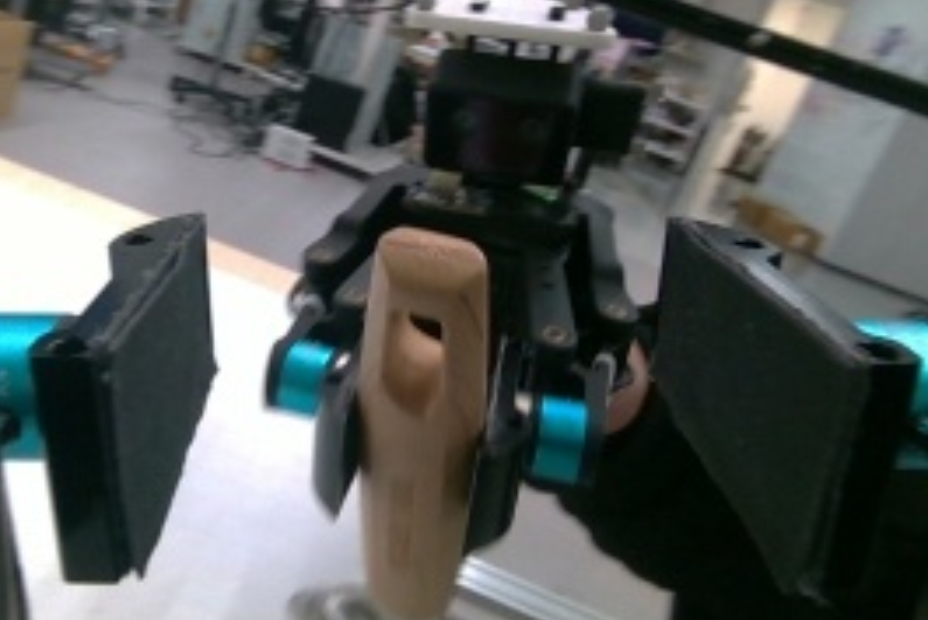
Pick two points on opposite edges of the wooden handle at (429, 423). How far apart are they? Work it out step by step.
True size ~ 2.0 cm
Opposite edges: (365, 421), (481, 426)
Apparent size = sqrt((481 - 365)**2 + (426 - 421)**2) = 116 px
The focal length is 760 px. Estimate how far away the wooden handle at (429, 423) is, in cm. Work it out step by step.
Depth = focal length * true size / apparent size = 760 * 2.0 / 116 = 13.1 cm
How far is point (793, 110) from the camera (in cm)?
460.0
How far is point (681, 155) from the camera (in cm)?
473.3
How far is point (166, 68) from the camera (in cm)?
429.7
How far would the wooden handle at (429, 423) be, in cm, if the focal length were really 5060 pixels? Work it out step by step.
Depth = focal length * true size / apparent size = 5060 * 2.0 / 116 = 87.2 cm
